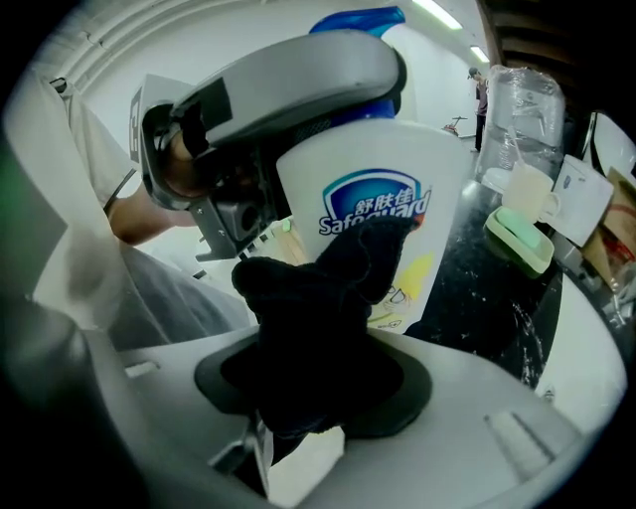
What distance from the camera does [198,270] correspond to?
1679mm

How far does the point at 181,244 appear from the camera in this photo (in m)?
1.46

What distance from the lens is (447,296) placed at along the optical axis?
12.7 centimetres
